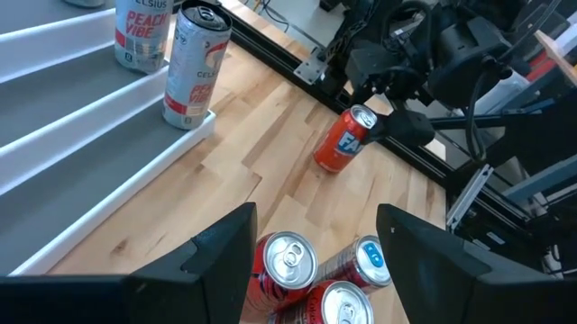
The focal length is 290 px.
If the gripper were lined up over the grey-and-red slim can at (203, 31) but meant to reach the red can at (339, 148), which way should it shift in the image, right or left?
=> Right
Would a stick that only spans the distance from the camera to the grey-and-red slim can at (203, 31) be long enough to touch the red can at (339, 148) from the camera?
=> No
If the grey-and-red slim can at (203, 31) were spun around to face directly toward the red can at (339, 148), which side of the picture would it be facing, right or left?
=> Right
